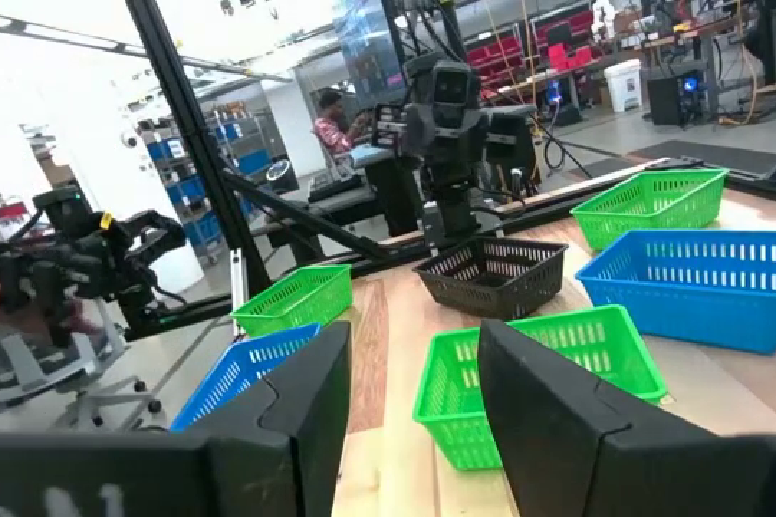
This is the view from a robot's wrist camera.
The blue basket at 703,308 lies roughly 34.0cm from the fingertips.
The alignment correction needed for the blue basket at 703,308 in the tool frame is 24.1cm to the right and 10.0cm down.
